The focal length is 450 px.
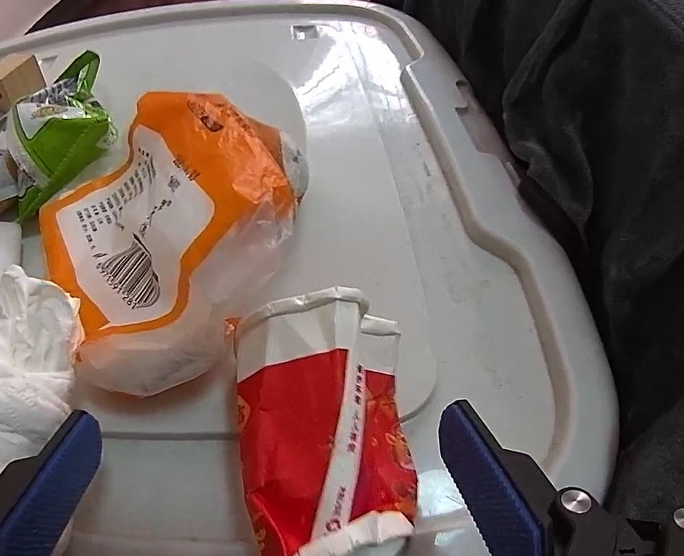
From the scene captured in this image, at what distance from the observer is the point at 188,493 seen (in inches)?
4.98

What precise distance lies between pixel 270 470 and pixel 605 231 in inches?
7.25

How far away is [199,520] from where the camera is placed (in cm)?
12.1

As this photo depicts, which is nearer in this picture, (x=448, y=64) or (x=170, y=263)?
(x=170, y=263)

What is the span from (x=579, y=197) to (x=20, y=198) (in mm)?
284

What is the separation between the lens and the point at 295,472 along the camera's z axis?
105 millimetres

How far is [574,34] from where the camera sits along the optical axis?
0.17 m

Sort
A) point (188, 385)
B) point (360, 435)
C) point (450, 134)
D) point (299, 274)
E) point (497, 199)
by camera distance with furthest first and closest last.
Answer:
point (450, 134), point (497, 199), point (299, 274), point (188, 385), point (360, 435)

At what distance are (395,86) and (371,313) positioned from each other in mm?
185

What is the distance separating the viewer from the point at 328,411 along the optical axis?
0.359 ft

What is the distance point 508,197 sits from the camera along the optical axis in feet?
0.71

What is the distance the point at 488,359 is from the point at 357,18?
32.4 centimetres

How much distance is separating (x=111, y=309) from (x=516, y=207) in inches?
7.39

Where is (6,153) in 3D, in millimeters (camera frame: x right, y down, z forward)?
(-174, -69, 180)

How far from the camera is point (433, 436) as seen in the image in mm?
148

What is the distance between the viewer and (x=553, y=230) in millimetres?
203

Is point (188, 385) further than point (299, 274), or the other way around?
point (299, 274)

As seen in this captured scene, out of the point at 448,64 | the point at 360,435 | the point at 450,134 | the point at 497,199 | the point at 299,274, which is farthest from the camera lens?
the point at 448,64

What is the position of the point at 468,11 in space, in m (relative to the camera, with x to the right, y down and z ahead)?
(0.098, -0.190, 0.273)

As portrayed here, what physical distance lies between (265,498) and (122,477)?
0.190 ft

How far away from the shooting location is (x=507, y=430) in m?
0.15

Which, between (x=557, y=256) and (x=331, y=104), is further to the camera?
(x=331, y=104)

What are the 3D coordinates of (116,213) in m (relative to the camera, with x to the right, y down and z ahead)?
(-0.092, -0.028, 0.165)
